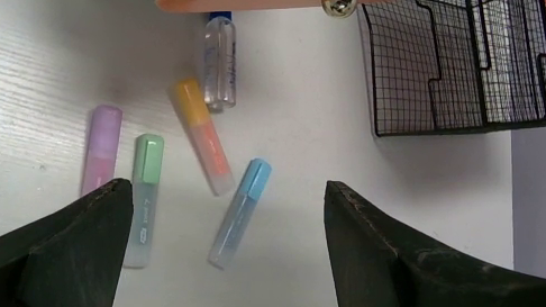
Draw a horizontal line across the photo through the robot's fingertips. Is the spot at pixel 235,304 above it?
No.

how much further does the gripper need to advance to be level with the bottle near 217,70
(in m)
Around 0.252m forward.

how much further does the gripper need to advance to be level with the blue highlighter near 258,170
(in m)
Around 0.189m forward.

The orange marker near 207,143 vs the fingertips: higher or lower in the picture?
In the picture, the orange marker near 207,143 appears higher than the fingertips.

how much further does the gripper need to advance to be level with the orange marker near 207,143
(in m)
Around 0.191m forward.

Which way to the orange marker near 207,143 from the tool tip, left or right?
For the orange marker near 207,143, it's left.

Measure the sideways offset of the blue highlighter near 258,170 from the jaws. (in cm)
Probably 2.2cm to the right.

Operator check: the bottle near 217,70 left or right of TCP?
I'm going with left.

